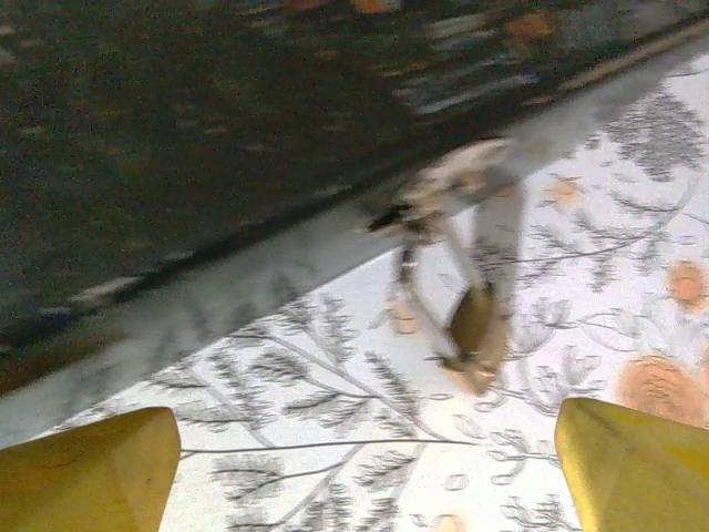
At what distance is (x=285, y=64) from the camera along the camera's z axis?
61 millimetres

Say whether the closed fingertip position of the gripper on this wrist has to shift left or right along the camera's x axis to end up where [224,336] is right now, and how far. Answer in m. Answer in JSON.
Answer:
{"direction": "left", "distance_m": 0.041}

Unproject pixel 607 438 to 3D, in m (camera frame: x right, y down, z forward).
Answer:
(0.044, 0.030, 0.075)

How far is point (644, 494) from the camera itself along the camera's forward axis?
2.60 inches

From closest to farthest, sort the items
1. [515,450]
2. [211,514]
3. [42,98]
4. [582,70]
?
[42,98] → [582,70] → [211,514] → [515,450]

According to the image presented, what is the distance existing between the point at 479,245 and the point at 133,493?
0.130m

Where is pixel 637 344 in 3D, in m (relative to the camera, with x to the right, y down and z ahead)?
(0.109, 0.030, 0.167)

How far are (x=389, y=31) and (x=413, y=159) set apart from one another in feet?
0.072

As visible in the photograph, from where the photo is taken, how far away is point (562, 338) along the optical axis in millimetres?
160

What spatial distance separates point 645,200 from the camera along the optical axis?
7.47 inches

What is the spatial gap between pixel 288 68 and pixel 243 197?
0.021 m

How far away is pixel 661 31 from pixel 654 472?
0.261 feet

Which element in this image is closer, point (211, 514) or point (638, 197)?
point (211, 514)

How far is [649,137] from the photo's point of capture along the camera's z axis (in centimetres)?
20.1

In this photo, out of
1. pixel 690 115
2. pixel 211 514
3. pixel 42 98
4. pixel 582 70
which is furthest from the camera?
pixel 690 115

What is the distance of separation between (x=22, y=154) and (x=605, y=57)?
9.2cm

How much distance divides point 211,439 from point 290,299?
0.150ft

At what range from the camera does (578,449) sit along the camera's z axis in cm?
8.5

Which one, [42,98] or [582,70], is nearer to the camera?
[42,98]

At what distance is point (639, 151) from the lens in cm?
19.8

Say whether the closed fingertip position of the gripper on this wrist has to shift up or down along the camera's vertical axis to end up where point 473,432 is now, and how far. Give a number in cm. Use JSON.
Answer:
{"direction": "down", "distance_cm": 2.0}

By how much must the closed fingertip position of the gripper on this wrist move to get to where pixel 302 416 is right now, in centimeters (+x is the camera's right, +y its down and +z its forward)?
(-1.9, 1.1, 3.7)

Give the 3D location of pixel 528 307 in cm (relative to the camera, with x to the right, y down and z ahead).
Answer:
(6.3, 1.5, 16.0)

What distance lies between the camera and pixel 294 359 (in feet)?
0.441

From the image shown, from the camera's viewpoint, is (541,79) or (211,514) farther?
(211,514)

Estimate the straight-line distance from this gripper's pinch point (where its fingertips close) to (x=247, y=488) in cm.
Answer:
5.2

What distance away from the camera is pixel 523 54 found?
72 millimetres
